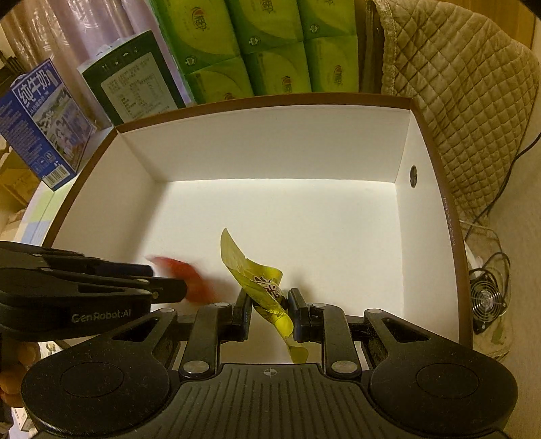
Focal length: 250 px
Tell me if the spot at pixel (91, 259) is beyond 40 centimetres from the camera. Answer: no
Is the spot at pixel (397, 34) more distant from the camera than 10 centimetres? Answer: yes
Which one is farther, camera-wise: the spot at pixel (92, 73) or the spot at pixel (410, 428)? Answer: The spot at pixel (92, 73), it's more distant.
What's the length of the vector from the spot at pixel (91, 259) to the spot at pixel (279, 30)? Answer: Roughly 32.0 centimetres.
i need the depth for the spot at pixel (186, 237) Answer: It's about 29.2 centimetres away.
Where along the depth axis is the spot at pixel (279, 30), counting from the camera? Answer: Its depth is about 23.7 centimetres.
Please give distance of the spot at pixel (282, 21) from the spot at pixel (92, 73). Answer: It comes to 27.4 centimetres.
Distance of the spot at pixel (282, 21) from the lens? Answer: The spot at pixel (282, 21) sits about 22.6 centimetres away.
